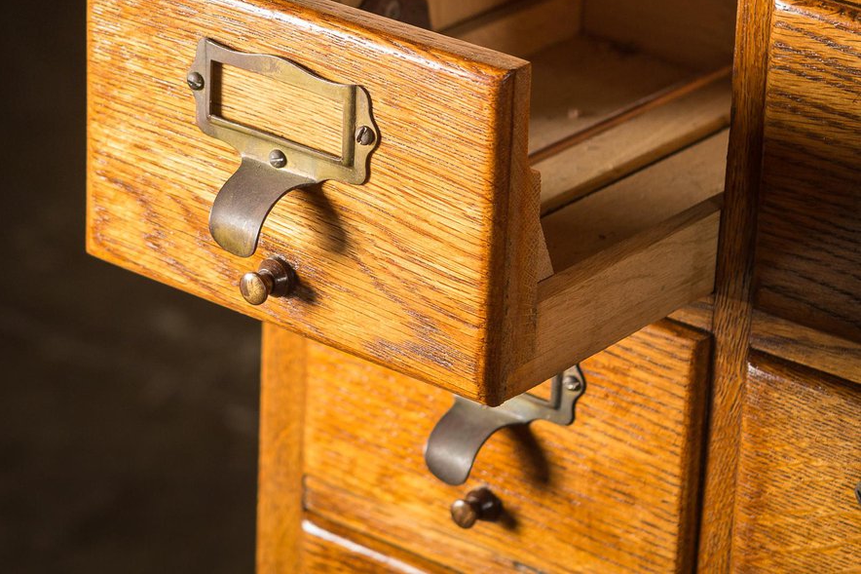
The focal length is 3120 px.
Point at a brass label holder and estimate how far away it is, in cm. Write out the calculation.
Location: (275, 150)
Edges: (236, 253), (302, 66)
Apparent size = √((302 - 236)² + (253 - 66)²) = 198 px
Real size ≈ 7.2 cm
Depth = focal length · real size / apparent size = 3120 · 7.2 / 198 = 113.5 cm
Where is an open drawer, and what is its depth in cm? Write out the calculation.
Location: (394, 168)
Edges: (88, 99), (716, 241)
Apparent size = √((716 - 88)² + (241 - 99)²) = 644 px
Real size ≈ 23.5 cm
Depth = focal length · real size / apparent size = 3120 · 23.5 / 644 = 113.9 cm
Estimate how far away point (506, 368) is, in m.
1.110
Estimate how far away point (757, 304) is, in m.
1.205
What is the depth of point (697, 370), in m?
1.224
